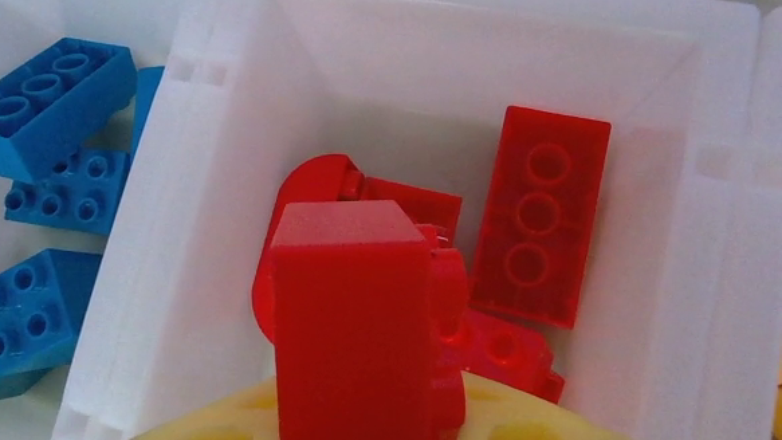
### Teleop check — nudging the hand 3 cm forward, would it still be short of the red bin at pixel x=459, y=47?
yes

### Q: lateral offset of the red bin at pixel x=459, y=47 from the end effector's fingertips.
2.5 cm to the right

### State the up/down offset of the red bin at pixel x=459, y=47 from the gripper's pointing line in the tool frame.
5.0 cm up

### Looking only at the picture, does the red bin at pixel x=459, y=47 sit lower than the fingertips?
no

